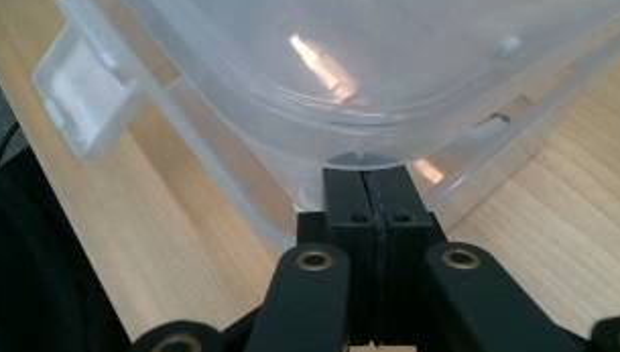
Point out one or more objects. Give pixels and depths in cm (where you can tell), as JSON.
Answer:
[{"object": "latch", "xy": [84, 98], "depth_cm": 21.9}, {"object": "box", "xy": [381, 3]}]

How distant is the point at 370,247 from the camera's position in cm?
7.9

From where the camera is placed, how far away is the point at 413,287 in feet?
0.256

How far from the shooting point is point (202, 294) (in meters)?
0.238

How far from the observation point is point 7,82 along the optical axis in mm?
322

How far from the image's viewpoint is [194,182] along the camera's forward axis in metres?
0.268

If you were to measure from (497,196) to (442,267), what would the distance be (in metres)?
0.194

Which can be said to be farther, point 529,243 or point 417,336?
point 529,243

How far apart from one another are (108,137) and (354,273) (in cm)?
16.5

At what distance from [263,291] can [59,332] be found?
13.8cm

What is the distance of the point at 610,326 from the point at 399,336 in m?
0.034

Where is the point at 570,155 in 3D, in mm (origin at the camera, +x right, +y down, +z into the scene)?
(149, -12, 248)

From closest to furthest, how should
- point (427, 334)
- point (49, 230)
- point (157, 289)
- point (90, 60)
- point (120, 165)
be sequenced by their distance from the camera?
point (427, 334) < point (90, 60) < point (157, 289) < point (120, 165) < point (49, 230)

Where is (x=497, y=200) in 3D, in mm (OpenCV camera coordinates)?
(103, 13, 241)

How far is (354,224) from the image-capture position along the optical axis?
79 mm

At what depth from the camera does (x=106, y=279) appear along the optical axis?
247mm

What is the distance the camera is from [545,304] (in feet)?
0.707

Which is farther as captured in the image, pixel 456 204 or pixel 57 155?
pixel 57 155
